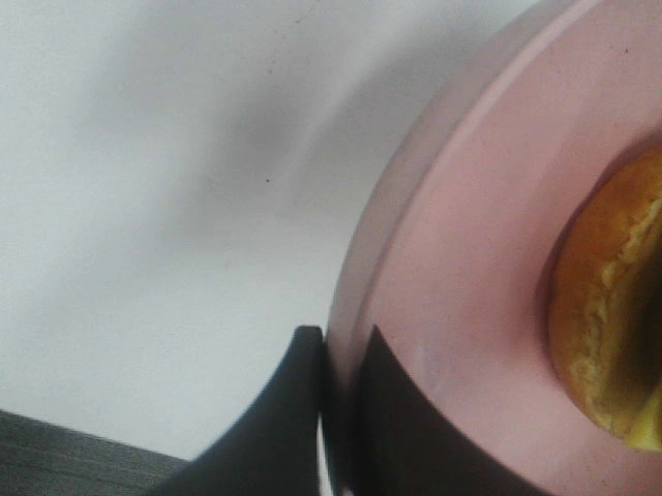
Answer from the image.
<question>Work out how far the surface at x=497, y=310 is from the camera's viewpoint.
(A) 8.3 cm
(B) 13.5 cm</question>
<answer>B</answer>
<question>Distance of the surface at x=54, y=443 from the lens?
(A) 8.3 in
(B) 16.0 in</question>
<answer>A</answer>
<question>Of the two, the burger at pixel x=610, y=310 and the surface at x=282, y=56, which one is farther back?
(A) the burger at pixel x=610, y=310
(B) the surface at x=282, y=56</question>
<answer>B</answer>
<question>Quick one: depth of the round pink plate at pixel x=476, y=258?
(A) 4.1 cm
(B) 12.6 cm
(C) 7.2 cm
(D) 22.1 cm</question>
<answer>B</answer>
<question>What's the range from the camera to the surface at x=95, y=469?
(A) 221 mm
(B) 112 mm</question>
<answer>A</answer>
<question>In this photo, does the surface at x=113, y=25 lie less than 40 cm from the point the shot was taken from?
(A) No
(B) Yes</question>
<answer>B</answer>
